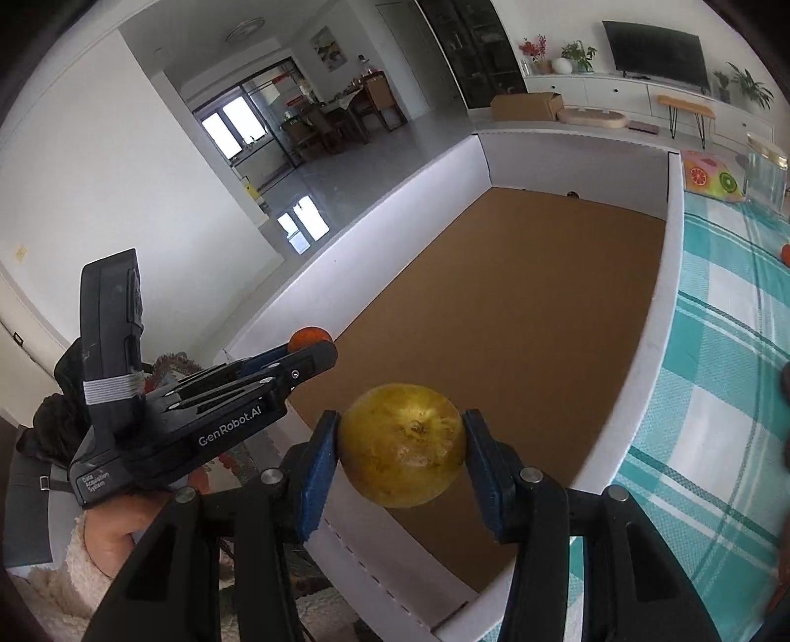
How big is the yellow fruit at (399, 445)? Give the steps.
True size ≈ 4.4 cm
Endpoints: (337, 445), (465, 445)
Apparent size = 465 - 337 = 128 px
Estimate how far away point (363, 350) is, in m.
0.322
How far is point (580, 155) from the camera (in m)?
0.282
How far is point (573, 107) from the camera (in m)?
1.743
